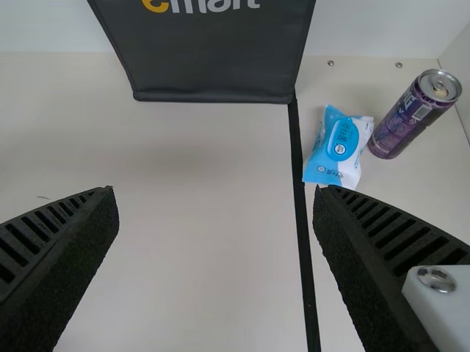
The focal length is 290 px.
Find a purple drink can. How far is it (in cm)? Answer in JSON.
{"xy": [433, 93], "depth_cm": 36.3}
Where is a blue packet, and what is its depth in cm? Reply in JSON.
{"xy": [343, 135], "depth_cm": 44.5}
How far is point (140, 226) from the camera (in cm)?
43.7
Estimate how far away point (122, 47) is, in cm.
43.4
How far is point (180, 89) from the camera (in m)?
0.52
